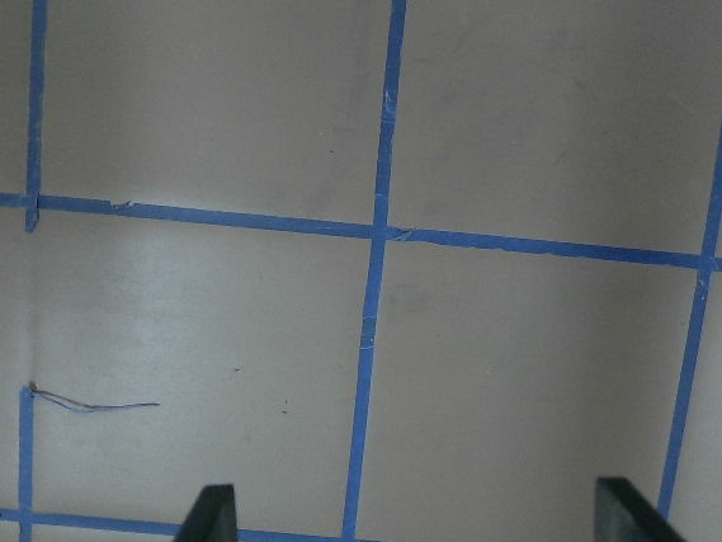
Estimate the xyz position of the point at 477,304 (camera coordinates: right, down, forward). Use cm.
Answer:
(8.5, 2.4, 42.9)

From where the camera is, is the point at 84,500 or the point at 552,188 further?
the point at 84,500

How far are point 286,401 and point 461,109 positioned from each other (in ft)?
0.805

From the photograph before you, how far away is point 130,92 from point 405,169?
7.79 inches

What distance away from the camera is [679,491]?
0.445m

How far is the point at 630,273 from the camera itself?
1.397ft

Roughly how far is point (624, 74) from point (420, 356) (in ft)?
0.801

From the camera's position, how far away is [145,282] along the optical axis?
1.402ft

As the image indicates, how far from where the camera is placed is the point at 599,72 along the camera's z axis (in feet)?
1.342

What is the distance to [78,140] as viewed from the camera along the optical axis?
416 mm

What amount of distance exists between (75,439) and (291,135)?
0.277 meters

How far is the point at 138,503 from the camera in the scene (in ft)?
1.468

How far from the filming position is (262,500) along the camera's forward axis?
0.447 m

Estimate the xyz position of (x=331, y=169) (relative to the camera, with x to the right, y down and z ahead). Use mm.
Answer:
(-21, -72, 418)

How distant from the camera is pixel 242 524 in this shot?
0.449 m

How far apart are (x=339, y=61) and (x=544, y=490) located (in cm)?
35.0

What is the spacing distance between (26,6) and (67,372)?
0.257 metres

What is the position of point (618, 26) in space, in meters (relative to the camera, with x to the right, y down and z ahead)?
(0.177, -0.168, 0.405)

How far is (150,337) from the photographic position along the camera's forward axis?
1.418 ft

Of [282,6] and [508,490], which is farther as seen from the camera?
[508,490]
